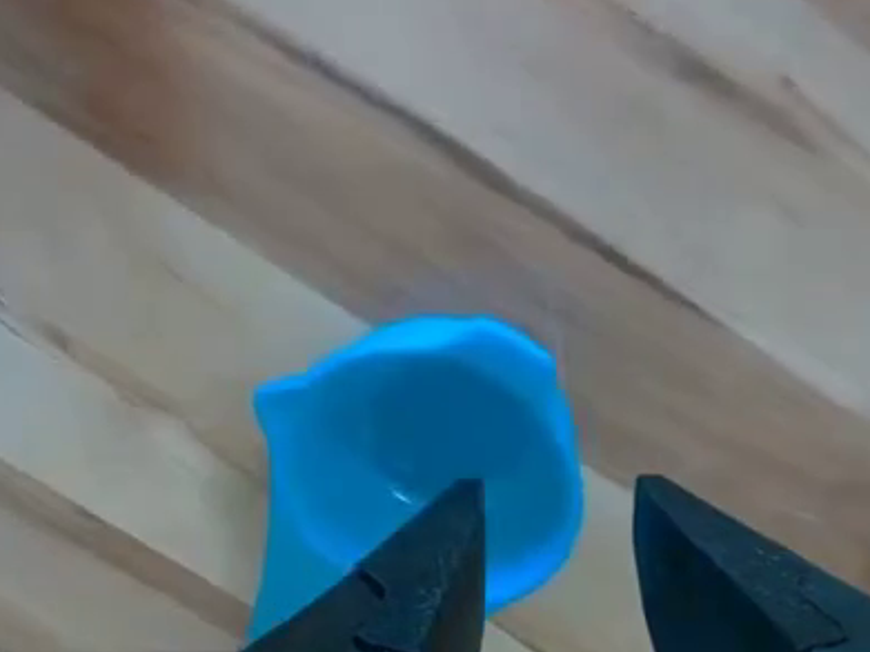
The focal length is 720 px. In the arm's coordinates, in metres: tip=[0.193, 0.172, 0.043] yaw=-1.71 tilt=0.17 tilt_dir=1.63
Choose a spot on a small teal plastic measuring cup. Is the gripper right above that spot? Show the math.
Small teal plastic measuring cup: at (419, 481)
Spot straight below the gripper: (590, 371)
Error right in the image ≈ -0.031 m
Error up in the image ≈ -0.014 m
Image right, in the arm's axes = (cos(yaw), sin(yaw)) = (cos(-1.71), sin(-1.71)) = (-0.139, -0.990)
Image up, in the arm's axes = (-sin(yaw), cos(yaw)) = (0.990, -0.139)
Move = error right * image right + error up * image up = -0.031 * (-0.139, -0.990) + (-0.014) * (0.990, -0.139) = (-0.010, 0.033) m
Target = tip + move = (0.193, 0.172) + (-0.010, 0.033) = (0.183, 0.205) m
Length of the move = sqrt((-0.010)^2 + 0.033^2) = 0.034 m
Lined up (within 0.02 m)? 0.034 >= 0.02, so no
